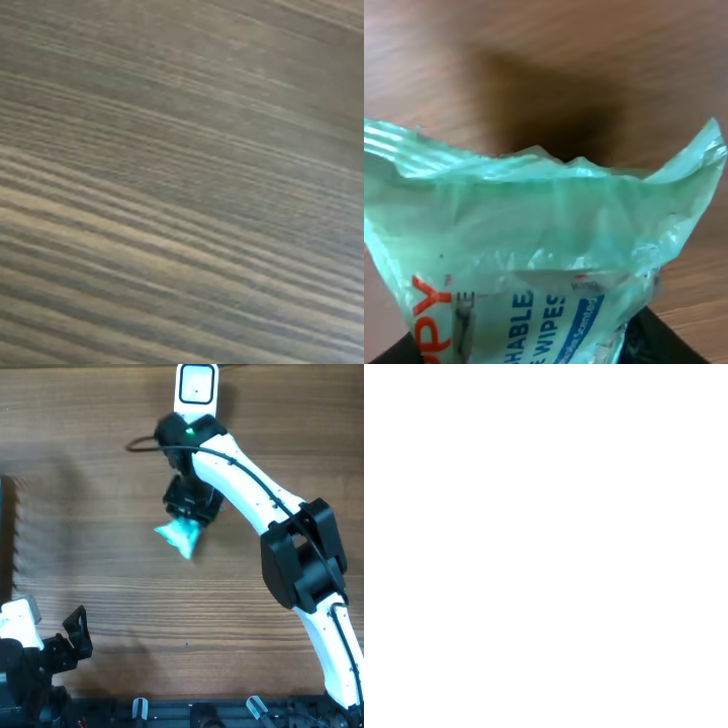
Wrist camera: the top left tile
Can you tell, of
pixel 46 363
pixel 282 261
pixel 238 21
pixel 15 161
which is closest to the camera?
pixel 46 363

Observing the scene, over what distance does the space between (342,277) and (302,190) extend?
39 mm

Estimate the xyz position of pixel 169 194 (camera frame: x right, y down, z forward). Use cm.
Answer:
(-0.6, 0.5, 27.5)

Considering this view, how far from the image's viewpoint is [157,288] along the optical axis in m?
0.258

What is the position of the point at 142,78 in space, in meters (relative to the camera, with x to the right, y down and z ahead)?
(-0.017, -0.044, 0.290)

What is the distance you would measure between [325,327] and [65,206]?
0.113 m

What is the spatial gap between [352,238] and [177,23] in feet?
0.389

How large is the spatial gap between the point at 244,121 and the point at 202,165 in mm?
32

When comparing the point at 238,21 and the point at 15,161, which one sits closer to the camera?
the point at 15,161

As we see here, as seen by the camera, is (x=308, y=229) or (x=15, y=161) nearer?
(x=15, y=161)

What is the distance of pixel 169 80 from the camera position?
29.7 centimetres

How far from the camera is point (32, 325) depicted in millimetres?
230

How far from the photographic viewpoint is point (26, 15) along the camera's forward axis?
0.275 meters

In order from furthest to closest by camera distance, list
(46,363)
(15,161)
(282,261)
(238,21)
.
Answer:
(238,21)
(282,261)
(15,161)
(46,363)

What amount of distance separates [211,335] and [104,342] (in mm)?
42

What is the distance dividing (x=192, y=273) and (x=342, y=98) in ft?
0.406

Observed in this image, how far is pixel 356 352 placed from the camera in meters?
0.289

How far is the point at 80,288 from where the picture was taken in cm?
24.3

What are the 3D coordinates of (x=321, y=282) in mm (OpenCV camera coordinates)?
(53, 40, 294)

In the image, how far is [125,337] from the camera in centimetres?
24.5

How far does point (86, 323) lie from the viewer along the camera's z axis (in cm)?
24.0

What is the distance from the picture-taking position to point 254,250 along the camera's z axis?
285mm
